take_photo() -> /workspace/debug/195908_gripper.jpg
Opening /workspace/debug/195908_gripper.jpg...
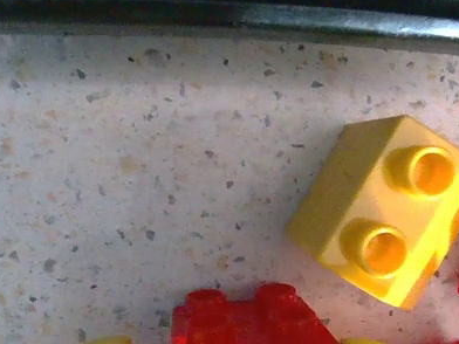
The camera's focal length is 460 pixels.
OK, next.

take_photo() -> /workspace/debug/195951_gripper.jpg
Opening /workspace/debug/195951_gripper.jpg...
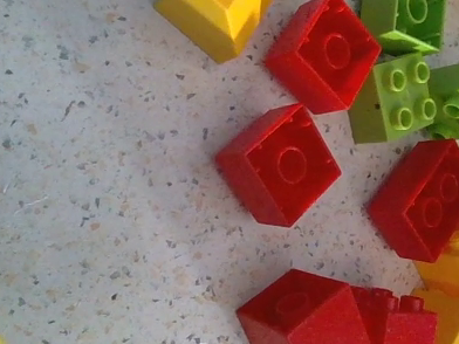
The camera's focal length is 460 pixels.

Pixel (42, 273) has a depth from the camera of 138 millimeters.
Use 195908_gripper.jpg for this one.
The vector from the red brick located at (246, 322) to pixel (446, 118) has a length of 70 millimeters.
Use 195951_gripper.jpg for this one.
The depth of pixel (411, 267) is 225 millimeters.
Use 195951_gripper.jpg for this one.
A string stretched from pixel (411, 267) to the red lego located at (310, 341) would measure 98 millimeters.
